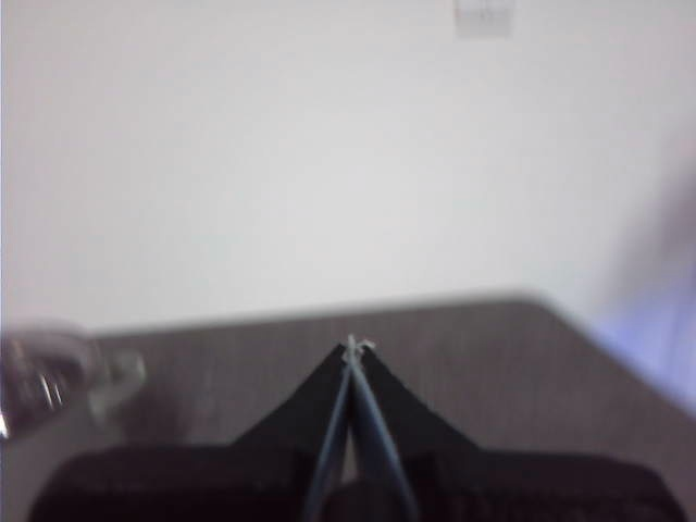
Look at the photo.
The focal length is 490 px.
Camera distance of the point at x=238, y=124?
about 0.706 m
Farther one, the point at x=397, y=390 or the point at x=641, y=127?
the point at x=641, y=127
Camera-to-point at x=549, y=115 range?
about 0.752 m
